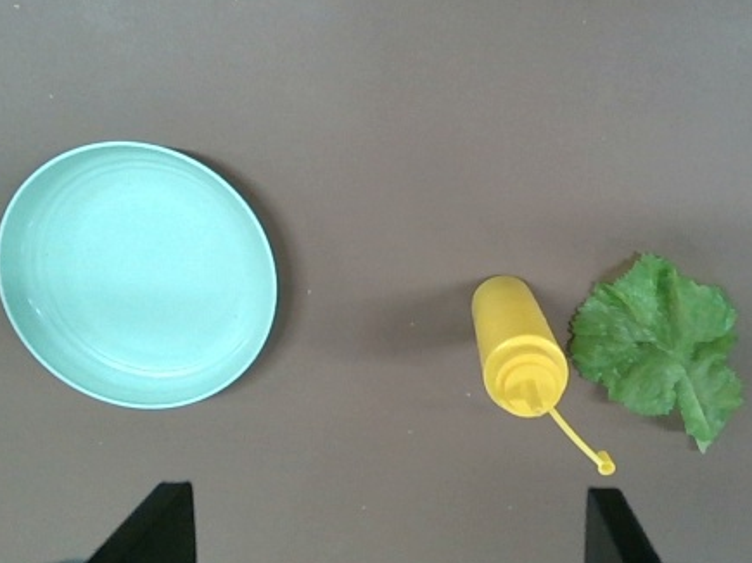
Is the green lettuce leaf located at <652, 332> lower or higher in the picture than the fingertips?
In the picture, the green lettuce leaf located at <652, 332> appears higher than the fingertips.
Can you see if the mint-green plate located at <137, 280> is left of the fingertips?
yes
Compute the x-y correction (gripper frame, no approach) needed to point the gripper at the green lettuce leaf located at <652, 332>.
It's 17.5 cm right and 3.6 cm down.
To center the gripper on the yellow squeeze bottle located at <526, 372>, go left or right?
Should be right.
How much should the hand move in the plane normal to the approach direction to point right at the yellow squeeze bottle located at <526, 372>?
You'd move 5.9 cm right and 2.5 cm down.
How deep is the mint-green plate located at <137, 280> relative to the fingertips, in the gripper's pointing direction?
Something like 33.3 cm.
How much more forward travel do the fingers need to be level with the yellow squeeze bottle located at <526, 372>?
The yellow squeeze bottle located at <526, 372>: 19.6 cm.
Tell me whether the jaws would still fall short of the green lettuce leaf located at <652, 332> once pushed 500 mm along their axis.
no
